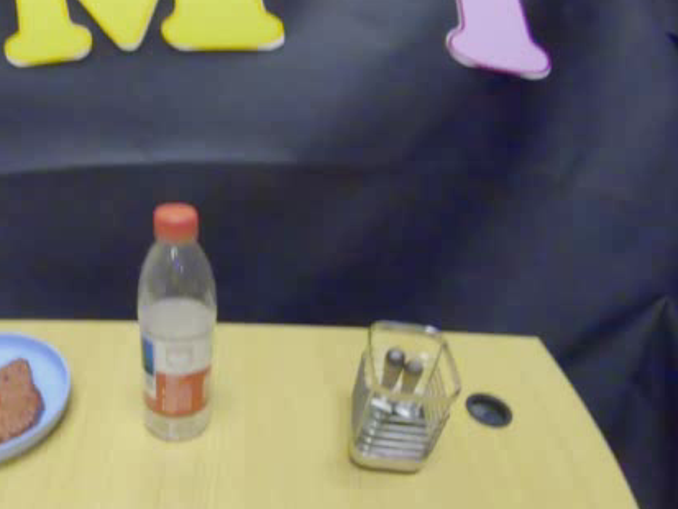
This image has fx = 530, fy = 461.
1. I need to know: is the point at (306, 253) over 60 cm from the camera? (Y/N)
Y
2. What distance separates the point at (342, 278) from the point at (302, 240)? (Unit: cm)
~9.1 cm
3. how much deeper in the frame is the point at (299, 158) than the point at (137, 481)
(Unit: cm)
~34.1 cm
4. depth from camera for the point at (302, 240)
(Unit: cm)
~76.1 cm
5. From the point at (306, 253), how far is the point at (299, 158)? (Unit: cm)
~15.7 cm
